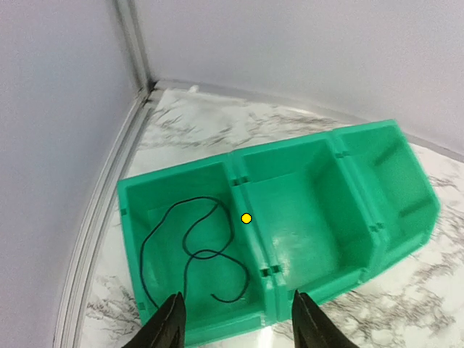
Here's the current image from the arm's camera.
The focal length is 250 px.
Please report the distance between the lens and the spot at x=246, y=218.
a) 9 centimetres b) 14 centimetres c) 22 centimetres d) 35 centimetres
c)
